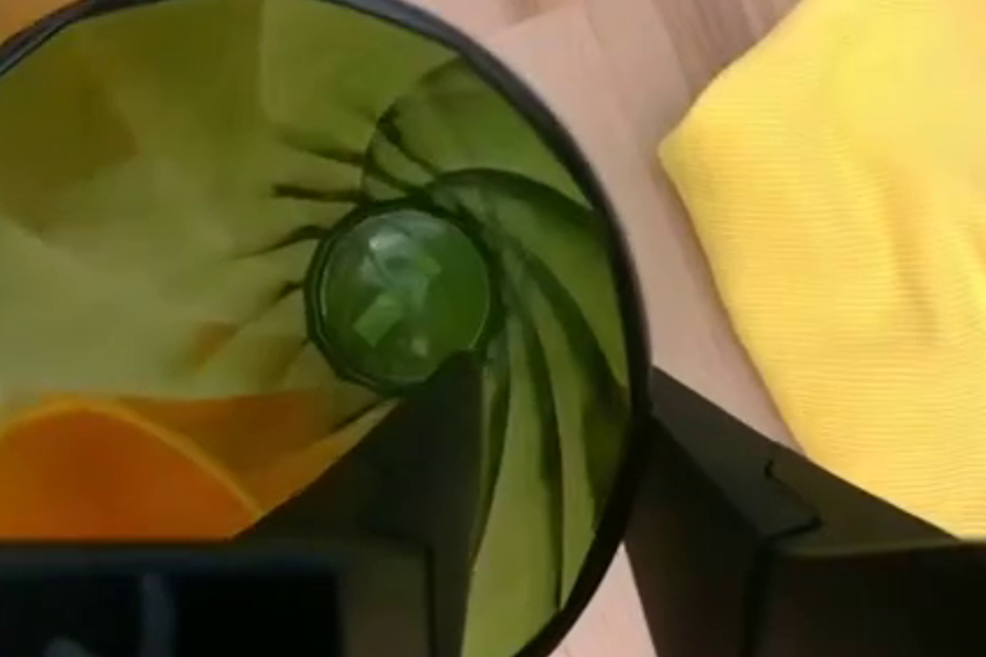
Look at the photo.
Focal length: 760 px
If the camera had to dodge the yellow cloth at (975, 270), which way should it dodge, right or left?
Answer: left
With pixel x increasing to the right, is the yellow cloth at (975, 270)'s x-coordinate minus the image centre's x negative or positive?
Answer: positive
